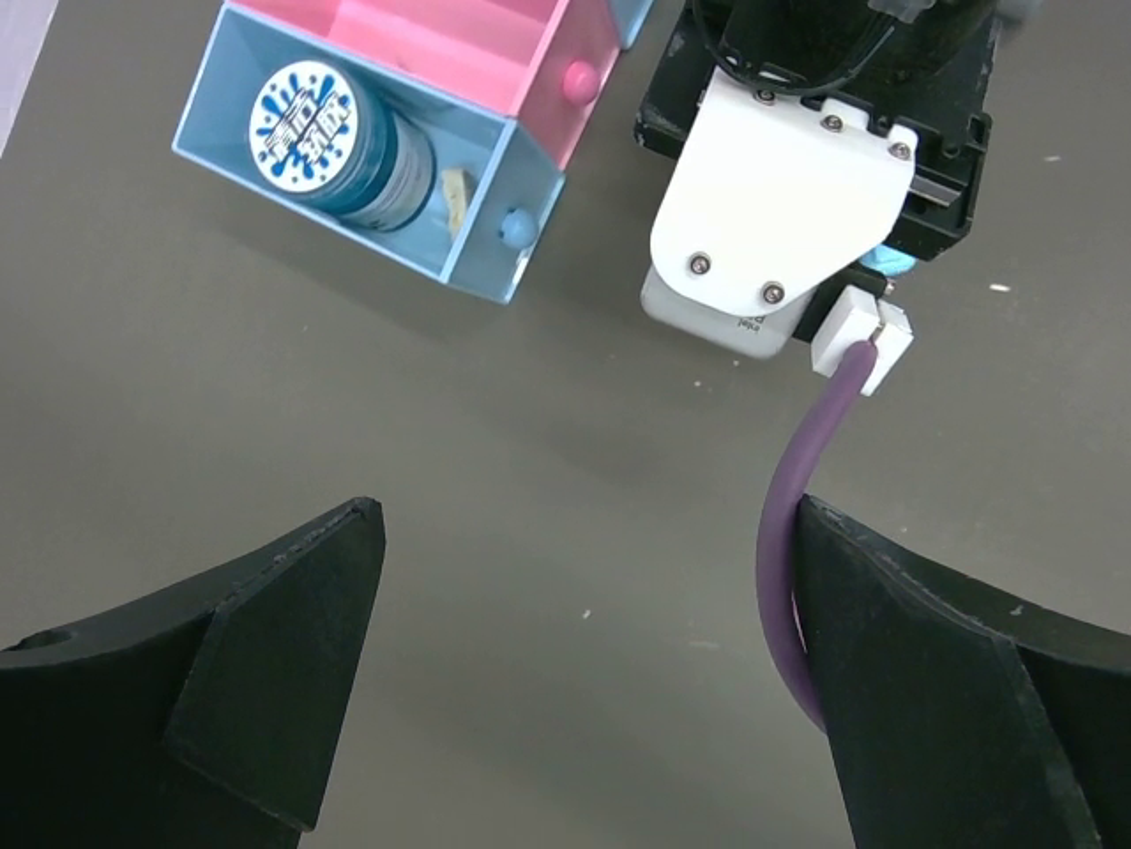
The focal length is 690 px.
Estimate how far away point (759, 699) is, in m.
0.33
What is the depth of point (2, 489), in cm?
44.6
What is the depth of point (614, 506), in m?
0.35
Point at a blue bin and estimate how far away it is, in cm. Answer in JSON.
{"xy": [486, 246], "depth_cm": 31.4}
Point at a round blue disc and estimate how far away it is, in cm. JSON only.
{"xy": [318, 122], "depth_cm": 31.0}
